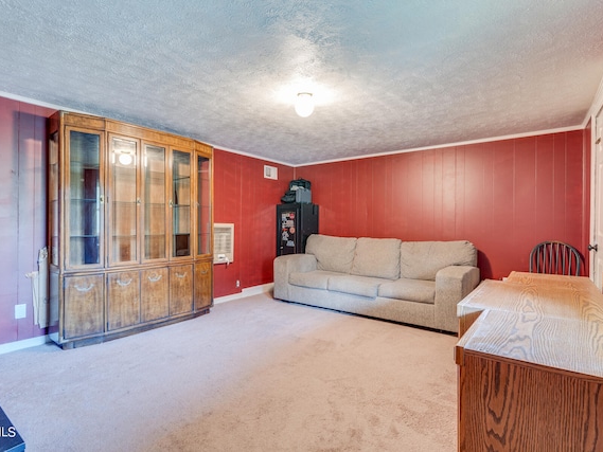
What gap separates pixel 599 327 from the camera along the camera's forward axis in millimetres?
1089

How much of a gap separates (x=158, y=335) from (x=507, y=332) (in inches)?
127

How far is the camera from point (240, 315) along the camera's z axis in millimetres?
3944

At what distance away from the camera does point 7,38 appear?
189 centimetres

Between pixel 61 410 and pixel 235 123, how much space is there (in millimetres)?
2864

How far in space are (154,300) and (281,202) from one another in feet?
9.38

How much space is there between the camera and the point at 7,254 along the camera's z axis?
2832mm

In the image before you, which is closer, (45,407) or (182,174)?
(45,407)

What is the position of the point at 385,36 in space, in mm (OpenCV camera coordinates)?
(489, -1110, 1865)

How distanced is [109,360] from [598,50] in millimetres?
4176

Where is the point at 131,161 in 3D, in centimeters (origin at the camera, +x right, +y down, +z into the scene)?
(-178, -68, 334)

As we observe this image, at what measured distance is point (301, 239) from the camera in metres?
5.29

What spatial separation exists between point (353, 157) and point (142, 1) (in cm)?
397

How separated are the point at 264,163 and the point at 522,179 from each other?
3.66 meters

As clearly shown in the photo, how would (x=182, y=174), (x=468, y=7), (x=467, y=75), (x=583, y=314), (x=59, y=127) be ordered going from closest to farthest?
(x=583, y=314) < (x=468, y=7) < (x=467, y=75) < (x=59, y=127) < (x=182, y=174)

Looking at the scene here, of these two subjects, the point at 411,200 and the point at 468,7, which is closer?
the point at 468,7

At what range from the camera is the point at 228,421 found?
1850mm

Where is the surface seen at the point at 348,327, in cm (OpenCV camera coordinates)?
(51, 112, 353)

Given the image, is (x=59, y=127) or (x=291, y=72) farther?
(x=59, y=127)

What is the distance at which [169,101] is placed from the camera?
2.89 meters

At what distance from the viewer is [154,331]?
11.1ft

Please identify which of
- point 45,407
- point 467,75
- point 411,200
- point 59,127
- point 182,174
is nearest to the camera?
point 45,407

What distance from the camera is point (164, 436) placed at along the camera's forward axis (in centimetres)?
173
